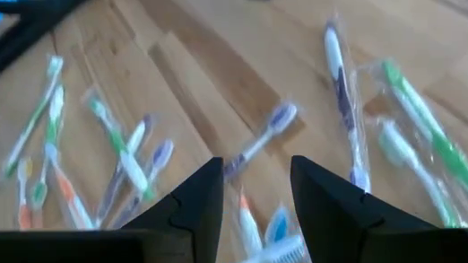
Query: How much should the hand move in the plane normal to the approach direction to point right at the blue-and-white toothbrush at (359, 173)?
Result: Right: 8.4 centimetres, down: 6.2 centimetres
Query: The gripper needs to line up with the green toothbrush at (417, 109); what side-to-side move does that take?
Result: Right: 13.2 centimetres
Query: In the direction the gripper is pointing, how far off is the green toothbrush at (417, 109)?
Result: 11.8 centimetres
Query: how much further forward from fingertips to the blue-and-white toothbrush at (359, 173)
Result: 9.5 centimetres
